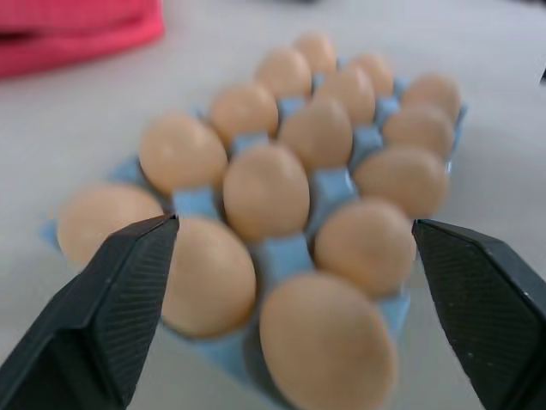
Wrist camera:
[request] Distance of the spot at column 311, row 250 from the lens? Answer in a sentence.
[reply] From the viewpoint of this photo, the spot at column 311, row 250 is 5.5 in away.
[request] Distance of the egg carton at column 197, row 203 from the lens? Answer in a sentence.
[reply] From the viewpoint of this photo, the egg carton at column 197, row 203 is 6.0 in away.
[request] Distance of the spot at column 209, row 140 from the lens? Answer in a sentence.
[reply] From the viewpoint of this photo, the spot at column 209, row 140 is 6.5 in away.
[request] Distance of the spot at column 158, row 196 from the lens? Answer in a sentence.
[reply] From the viewpoint of this photo, the spot at column 158, row 196 is 6.4 in away.
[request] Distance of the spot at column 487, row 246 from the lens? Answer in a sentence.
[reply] From the viewpoint of this photo, the spot at column 487, row 246 is 2.8 in away.
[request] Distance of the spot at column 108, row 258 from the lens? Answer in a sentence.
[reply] From the viewpoint of this photo, the spot at column 108, row 258 is 2.7 in away.
